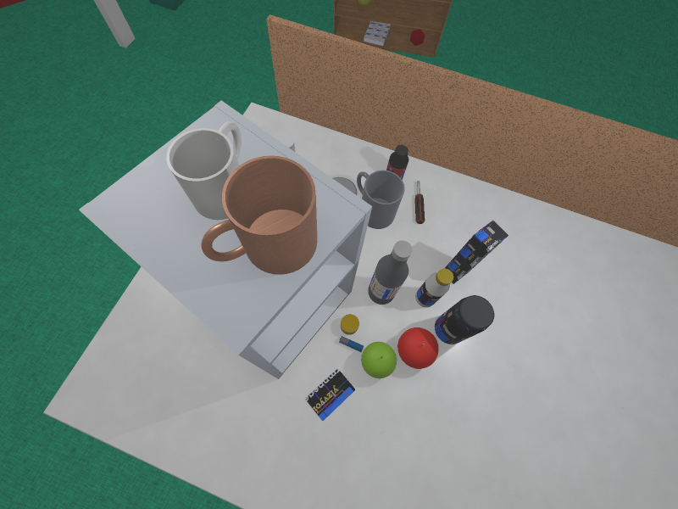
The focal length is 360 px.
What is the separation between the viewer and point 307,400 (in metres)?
0.692

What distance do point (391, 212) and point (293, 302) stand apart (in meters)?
0.327

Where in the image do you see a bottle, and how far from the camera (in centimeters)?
[434,288], 67.9 centimeters

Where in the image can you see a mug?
(205, 161)

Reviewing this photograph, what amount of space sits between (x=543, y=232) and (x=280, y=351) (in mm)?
697

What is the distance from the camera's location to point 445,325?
688 mm

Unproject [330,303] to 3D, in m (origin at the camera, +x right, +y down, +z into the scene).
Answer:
(-0.017, 0.104, 0.757)

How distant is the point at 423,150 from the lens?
1123 millimetres

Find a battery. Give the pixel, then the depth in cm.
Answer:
(351, 343), 72.4 cm

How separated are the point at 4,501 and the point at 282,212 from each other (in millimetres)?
1554

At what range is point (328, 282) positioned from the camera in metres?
0.592

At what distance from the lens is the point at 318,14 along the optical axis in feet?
7.267

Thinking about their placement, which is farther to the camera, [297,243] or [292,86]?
[292,86]

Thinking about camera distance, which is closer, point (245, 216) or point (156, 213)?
point (245, 216)

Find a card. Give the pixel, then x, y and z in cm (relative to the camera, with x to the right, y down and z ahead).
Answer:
[330,394], at (-1.7, 27.5, 69.7)

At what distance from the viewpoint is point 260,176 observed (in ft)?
1.211

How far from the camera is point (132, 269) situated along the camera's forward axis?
151.8 centimetres

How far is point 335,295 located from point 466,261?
10.93 inches

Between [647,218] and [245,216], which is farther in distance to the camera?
[647,218]

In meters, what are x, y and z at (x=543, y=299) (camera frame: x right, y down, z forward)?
(0.457, 0.099, 0.794)

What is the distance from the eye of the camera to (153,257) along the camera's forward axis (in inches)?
16.17
